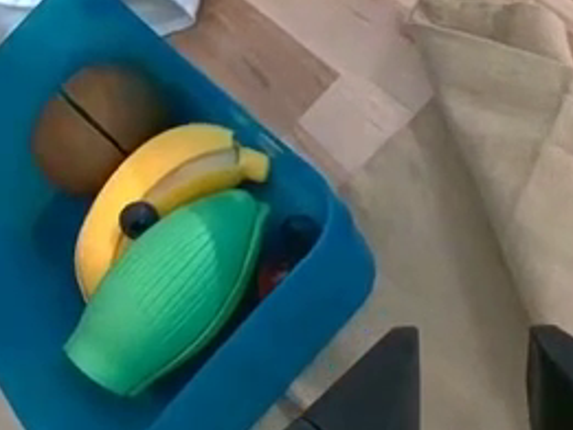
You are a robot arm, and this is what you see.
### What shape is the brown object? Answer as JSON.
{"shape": "round"}

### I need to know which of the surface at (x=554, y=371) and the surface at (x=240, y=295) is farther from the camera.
The surface at (x=240, y=295).

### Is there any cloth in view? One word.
Yes

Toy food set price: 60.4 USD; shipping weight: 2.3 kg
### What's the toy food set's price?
60.4 USD

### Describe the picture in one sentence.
A blue bin holding a toy banana, a green husk-like toy and a round brown object sits beside a crumpled beige cloth, with dark gripper fingers at the bottom edge.

